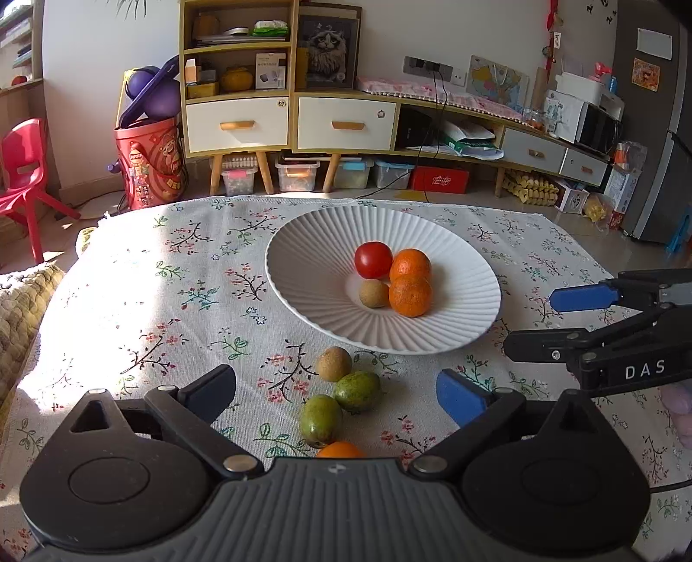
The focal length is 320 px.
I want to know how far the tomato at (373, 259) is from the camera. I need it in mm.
It's roughly 296 millimeters from the lens.
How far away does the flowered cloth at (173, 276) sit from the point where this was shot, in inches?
I'd say 11.6 inches.
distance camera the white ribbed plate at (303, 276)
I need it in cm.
I'd estimate 27.3 centimeters.
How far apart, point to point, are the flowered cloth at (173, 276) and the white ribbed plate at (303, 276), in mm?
roughly 136 millimeters
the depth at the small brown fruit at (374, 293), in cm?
Depth: 27.2 centimeters.
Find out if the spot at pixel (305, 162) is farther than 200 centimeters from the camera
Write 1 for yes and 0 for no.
0
